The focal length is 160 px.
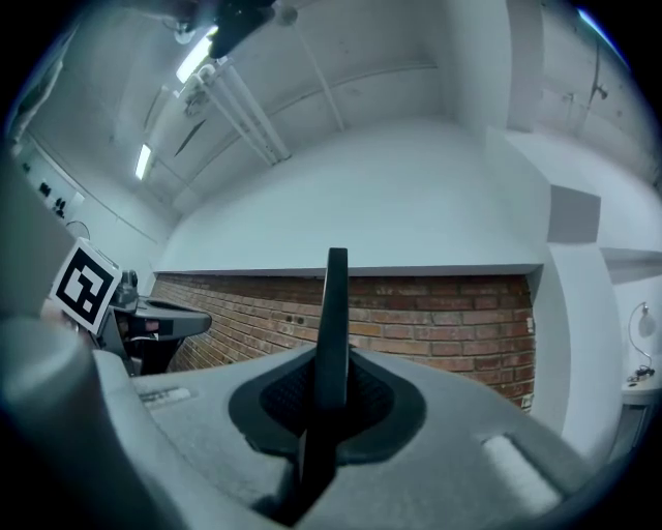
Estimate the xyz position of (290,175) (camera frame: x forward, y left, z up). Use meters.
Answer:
(1.280, 0.375, 0.805)

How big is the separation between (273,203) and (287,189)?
0.509ft

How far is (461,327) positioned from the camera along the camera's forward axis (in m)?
0.47

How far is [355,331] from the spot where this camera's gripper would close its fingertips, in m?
0.59

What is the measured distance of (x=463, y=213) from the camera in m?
0.54

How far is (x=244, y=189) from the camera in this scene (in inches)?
63.86

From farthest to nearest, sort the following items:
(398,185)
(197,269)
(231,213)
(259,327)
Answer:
(231,213) → (197,269) → (259,327) → (398,185)

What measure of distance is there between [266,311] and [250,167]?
7.310 ft

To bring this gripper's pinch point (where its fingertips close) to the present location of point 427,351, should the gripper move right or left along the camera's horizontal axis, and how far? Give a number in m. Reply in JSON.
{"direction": "right", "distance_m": 0.371}

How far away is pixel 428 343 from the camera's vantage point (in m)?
0.50

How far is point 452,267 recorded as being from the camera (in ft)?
1.60

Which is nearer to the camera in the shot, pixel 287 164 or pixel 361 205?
pixel 361 205

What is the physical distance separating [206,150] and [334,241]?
275.9cm

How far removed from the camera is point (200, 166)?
1954 millimetres

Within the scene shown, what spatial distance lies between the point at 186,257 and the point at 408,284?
2.33 metres

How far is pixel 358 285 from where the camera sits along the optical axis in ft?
2.38

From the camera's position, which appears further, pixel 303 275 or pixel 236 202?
pixel 236 202

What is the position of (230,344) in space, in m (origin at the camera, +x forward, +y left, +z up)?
(0.846, 0.659, -0.520)

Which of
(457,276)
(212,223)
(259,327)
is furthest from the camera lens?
(212,223)

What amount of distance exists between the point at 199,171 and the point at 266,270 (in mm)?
2892

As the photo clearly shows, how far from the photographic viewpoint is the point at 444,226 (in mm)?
552

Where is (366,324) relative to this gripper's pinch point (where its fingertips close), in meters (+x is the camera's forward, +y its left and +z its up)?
(0.524, -0.156, -0.203)

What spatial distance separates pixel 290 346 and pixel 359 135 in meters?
1.78

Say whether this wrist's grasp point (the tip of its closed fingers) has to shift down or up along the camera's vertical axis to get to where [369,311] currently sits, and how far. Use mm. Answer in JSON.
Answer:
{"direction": "down", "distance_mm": 151}

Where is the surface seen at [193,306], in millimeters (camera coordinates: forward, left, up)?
(1216, 1355, -420)

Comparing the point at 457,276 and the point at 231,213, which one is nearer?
the point at 457,276

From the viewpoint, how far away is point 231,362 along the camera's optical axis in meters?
0.78
